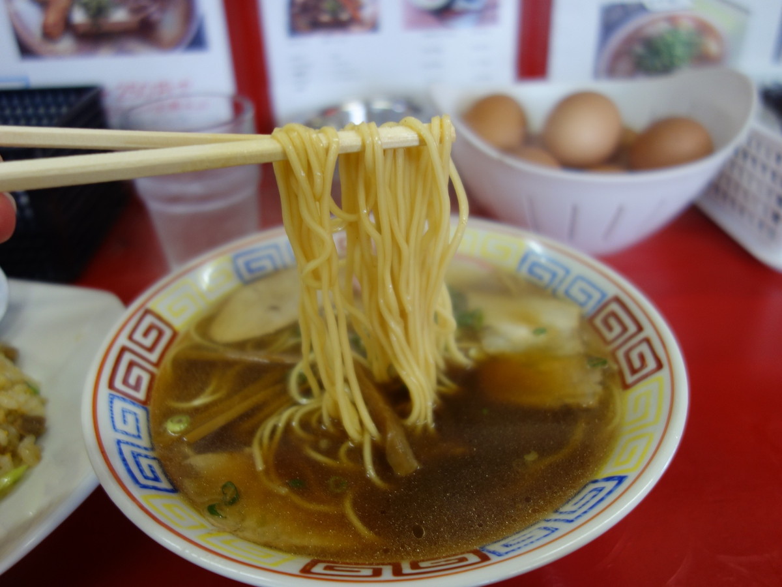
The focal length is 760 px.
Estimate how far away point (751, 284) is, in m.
0.45
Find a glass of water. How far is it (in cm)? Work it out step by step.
Location: (199, 192)
Edges: (192, 94), (203, 252)
Size in the image = sqrt((203 - 192)^2 + (252 - 94)^2) = 158 px
Actual size: about 10.3 cm
Distance from the camera = focal length * actual size / size in the image = 760 * 10.3 / 158 = 49.5 cm
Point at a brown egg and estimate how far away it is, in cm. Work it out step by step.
Location: (670, 144)
Edges: (629, 154), (708, 134)
Size in the image = sqrt((708 - 629)^2 + (154 - 134)^2) = 81 px
Actual size: about 4.9 cm
Distance from the camera = focal length * actual size / size in the image = 760 * 4.9 / 81 = 46.0 cm
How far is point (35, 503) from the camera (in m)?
0.30
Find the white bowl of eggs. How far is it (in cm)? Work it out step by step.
Location: (597, 149)
Edges: (457, 165), (745, 133)
Size in the image = sqrt((745 - 457)^2 + (165 - 133)^2) = 290 px
Actual size: about 17.7 cm
Distance from the camera = focal length * actual size / size in the image = 760 * 17.7 / 290 = 46.4 cm
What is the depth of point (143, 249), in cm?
50.5
